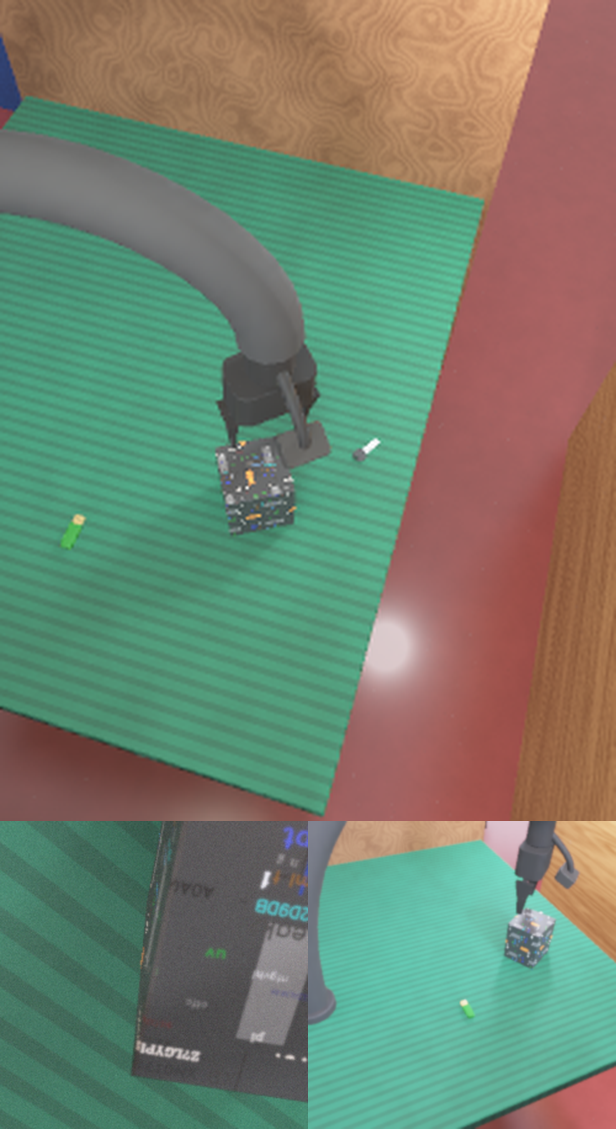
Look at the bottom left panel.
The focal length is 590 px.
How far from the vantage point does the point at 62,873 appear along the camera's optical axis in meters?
0.192

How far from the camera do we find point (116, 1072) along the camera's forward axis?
22.8 cm

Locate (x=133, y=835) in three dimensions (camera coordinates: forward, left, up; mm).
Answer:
(186, 6, 44)

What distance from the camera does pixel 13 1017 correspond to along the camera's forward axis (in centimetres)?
21.7

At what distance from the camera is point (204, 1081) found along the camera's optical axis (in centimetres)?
11.1

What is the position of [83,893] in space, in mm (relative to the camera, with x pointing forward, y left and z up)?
(195, 23, 27)

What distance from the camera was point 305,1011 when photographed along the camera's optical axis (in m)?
0.103

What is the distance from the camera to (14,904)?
19.8 centimetres

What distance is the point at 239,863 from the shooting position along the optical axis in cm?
9.2

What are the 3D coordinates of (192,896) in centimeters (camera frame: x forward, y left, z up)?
(9.4, -0.6, 1.2)

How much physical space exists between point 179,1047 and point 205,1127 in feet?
0.465

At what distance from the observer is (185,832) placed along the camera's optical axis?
0.295 ft

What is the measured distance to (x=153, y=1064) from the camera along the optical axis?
10.9 centimetres
